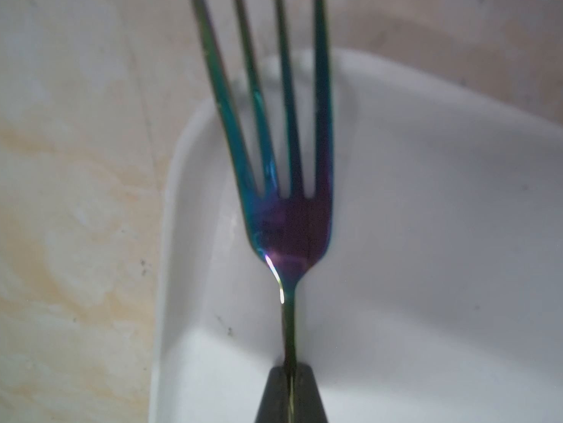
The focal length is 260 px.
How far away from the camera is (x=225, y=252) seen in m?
0.07

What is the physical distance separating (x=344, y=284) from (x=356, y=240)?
0.043 feet

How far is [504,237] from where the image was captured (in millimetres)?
60

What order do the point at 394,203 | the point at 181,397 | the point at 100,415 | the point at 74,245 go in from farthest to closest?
the point at 100,415, the point at 181,397, the point at 74,245, the point at 394,203

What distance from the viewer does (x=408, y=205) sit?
0.197ft

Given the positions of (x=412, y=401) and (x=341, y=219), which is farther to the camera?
(x=412, y=401)

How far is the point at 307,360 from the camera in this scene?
0.08 meters

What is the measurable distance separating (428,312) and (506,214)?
0.103ft

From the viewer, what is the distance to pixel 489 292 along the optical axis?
66 mm

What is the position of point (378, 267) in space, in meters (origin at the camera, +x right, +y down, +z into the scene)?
(0.026, 0.014, 0.067)

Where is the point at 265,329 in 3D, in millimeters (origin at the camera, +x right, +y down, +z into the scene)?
(-5, 35, 82)

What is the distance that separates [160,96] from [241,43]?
0.02 meters

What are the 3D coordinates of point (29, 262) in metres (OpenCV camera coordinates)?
(-0.081, 0.015, 0.087)

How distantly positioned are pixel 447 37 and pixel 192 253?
0.07 metres

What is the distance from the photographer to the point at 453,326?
71 millimetres

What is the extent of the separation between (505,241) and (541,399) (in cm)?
6.0

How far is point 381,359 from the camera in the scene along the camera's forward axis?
7.9cm

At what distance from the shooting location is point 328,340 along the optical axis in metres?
0.08

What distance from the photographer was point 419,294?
6.8 centimetres

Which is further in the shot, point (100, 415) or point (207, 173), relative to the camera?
point (100, 415)

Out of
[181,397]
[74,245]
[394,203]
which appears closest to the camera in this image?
[394,203]

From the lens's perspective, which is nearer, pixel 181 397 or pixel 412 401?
pixel 412 401

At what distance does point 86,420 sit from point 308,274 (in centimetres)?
14.8
